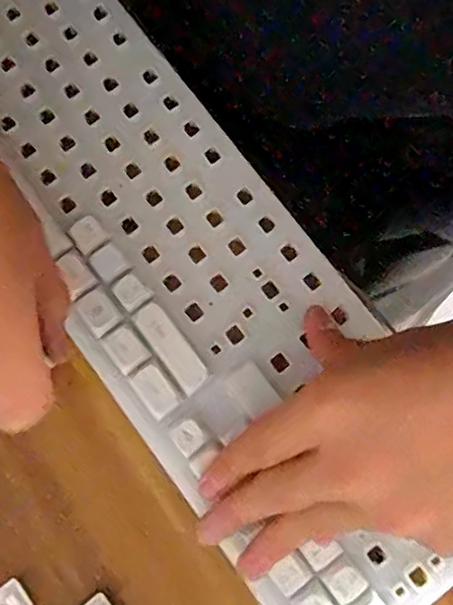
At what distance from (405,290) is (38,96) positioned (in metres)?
0.31

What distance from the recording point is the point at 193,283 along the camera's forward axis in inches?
11.63

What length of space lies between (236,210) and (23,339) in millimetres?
132

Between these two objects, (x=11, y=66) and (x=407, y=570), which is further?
(x=11, y=66)

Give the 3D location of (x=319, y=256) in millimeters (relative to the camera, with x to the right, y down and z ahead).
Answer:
(49, -25, 295)

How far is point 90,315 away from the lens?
11.46 inches

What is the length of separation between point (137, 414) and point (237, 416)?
5.0 cm

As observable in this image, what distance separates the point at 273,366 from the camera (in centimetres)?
29.0

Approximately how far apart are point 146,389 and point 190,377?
23mm

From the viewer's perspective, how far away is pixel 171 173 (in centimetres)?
30.1

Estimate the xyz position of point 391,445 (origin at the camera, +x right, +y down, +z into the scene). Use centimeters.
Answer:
(5.8, 4.9, 20.0)

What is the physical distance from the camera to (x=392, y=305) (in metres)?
0.46

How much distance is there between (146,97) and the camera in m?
0.31

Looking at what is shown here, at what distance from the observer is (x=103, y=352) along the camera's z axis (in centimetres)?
29.1

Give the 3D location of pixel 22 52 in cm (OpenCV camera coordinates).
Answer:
(-11.3, -13.9, 30.9)

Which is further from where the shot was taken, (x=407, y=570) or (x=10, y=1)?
(x=10, y=1)

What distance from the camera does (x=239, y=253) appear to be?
0.30 meters

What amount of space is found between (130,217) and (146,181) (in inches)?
0.86

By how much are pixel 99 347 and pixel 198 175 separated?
0.10 m

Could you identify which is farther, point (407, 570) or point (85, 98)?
point (85, 98)

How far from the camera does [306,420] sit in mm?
223
